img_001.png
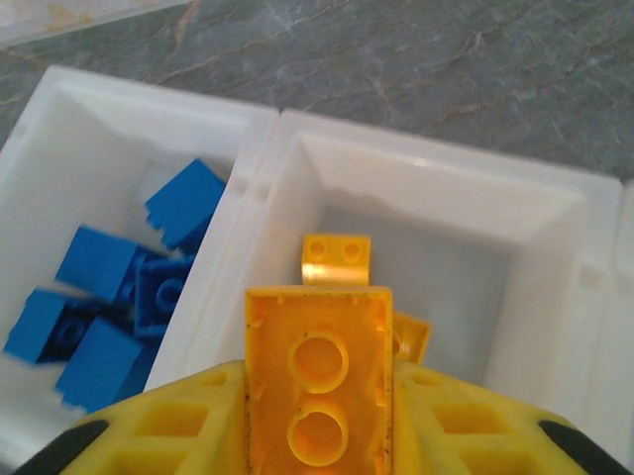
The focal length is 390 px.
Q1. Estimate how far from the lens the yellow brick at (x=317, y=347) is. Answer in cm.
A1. 8.1 centimetres.

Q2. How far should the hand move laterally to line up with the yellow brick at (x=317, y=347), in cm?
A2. 0.1 centimetres to the left.

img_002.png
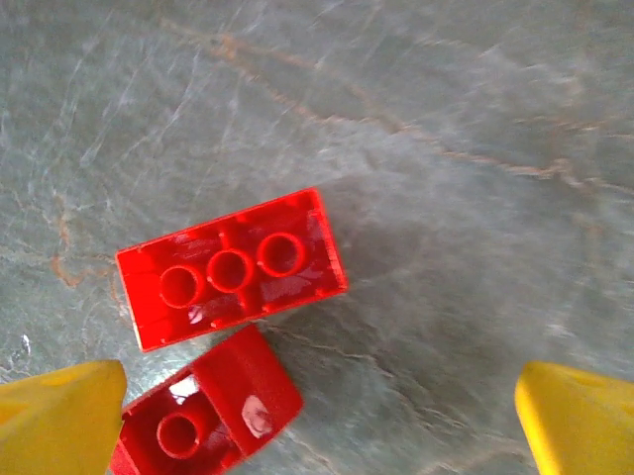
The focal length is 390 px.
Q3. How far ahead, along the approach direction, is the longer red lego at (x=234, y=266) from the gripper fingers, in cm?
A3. 3.3 centimetres.

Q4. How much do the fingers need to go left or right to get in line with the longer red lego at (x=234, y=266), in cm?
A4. 2.7 centimetres to the left.

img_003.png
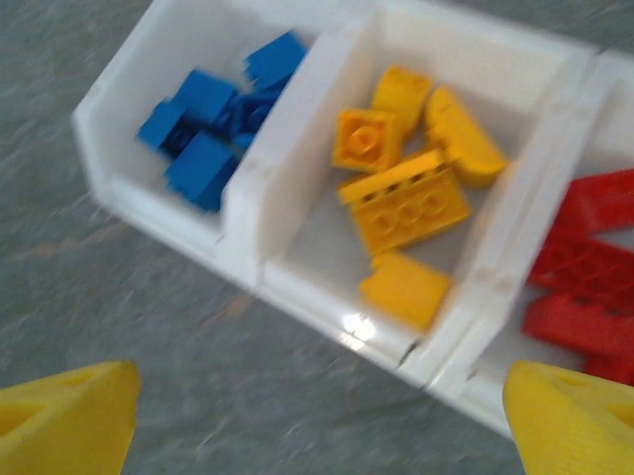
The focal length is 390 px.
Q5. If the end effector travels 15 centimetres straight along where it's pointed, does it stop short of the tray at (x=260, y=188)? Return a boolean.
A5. False

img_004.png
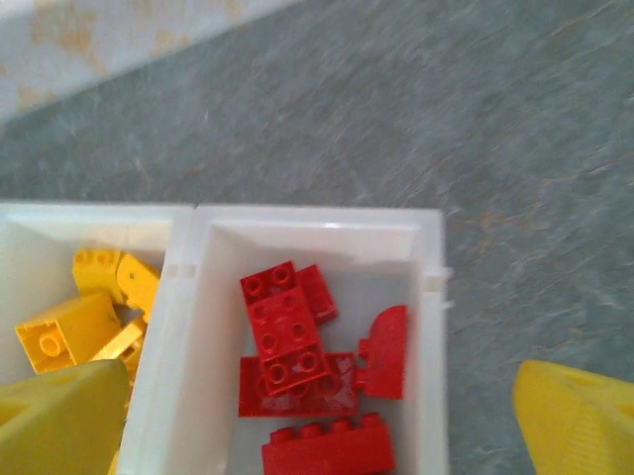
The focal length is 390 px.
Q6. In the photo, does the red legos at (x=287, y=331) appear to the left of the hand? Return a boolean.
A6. True

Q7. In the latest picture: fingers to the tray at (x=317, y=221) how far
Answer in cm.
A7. 9.8 centimetres.

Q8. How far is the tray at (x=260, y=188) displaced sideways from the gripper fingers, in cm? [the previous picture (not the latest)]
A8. 3.0 centimetres to the left.

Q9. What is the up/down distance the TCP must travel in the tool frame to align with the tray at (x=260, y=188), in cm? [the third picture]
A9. 1.0 centimetres up.

